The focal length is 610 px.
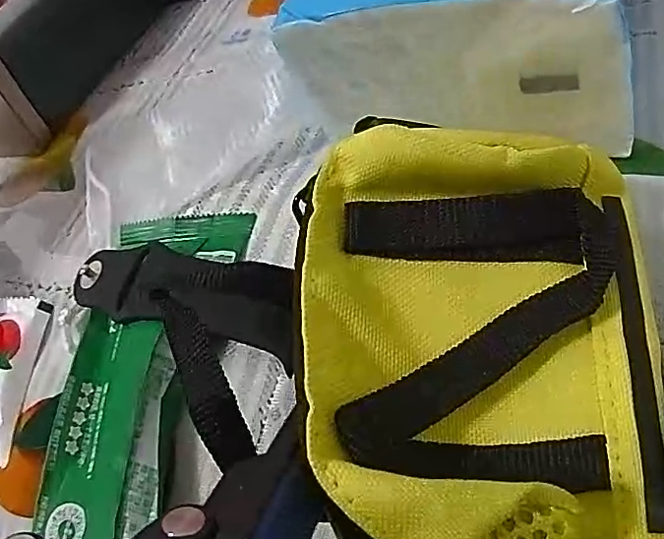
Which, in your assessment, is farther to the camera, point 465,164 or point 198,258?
point 198,258

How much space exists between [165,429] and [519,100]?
0.125 metres

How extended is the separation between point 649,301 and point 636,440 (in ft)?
0.106

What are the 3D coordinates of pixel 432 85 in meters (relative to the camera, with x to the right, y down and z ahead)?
(0.024, -0.047, 0.148)

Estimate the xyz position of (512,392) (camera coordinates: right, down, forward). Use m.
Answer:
(0.033, 0.023, 0.108)

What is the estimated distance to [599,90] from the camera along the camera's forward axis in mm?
133

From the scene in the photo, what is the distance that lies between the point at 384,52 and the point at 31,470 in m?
0.161

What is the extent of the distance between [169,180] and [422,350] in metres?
0.141

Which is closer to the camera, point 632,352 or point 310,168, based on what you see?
point 632,352

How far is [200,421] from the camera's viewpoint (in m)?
0.121

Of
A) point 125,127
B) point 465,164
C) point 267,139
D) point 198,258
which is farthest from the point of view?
point 125,127

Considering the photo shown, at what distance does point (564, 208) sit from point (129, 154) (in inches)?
7.47

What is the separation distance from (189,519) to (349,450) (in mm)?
31

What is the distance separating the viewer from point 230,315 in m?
0.157

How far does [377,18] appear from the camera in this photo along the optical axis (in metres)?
0.136

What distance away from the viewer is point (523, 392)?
0.107 metres

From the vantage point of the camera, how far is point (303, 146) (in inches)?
7.97

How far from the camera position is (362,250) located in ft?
0.410

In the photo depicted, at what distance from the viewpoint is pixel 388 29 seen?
0.138 m

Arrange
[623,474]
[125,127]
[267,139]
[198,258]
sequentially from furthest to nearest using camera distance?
1. [125,127]
2. [267,139]
3. [198,258]
4. [623,474]

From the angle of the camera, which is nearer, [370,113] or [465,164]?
[465,164]

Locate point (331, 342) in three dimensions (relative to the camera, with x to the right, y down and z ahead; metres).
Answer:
(0.000, 0.014, 0.113)

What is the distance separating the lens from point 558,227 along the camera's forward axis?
4.69 inches
